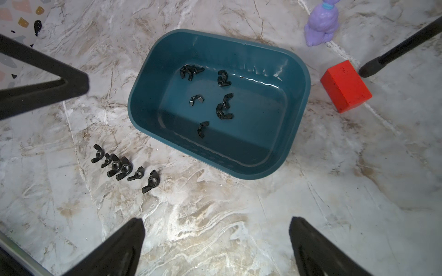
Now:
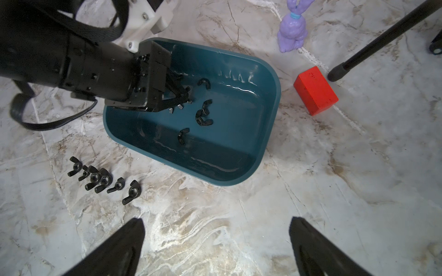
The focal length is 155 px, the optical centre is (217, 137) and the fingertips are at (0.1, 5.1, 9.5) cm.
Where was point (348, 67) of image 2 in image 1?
[384, 62]
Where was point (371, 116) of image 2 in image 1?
[408, 115]
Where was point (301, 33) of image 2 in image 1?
[332, 25]
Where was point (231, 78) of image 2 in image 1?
[254, 72]
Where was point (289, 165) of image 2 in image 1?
[313, 163]
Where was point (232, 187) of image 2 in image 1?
[251, 182]
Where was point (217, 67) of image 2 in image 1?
[240, 60]
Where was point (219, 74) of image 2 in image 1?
[241, 68]
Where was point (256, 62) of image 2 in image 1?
[285, 55]
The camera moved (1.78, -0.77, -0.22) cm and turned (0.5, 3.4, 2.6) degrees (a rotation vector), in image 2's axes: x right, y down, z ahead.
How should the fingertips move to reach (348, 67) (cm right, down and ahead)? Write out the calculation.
Same point in image 1: (384, 62)
Lens distortion: small, but non-square pixels can throw off triangulation
Estimated depth ≈ 21.5 cm
Right of the camera ≈ 18.2 cm
Down from the camera ≈ -9.0 cm
Offset = (right, down, depth) - fingertips = (18.2, -9.0, 21.5) - (0.1, 5.1, 9.5) = (18.1, -14.1, 12.0) cm
Is that point where the fingertips would close? no
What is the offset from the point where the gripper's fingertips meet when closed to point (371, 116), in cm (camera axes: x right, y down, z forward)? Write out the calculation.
Same point in image 1: (408, 115)
Lens distortion: small
Without the rotation = (408, 115) rotated by (-0.5, -3.4, -2.6) degrees = (385, 110)
Disparity in x = 385 - 371 = 14 px
Pixels from centre = 385 - 217 = 168 px
Depth = (focal length * move right - pixels from centre * move ahead) / disparity = (155 * 1.78 - 168 * (-0.22)) / 14 = (275.9 - (-36.96)) / 14 = 312.86 / 14 = 22.3 cm
Right of the camera ≈ 22.2 cm
Down from the camera ≈ -2.8 cm
Offset = (right, down, depth) - fingertips = (22.2, -2.8, 22.3) - (0.1, 5.1, 9.5) = (22.1, -7.9, 12.8) cm
Is that point where the fingertips would close? no
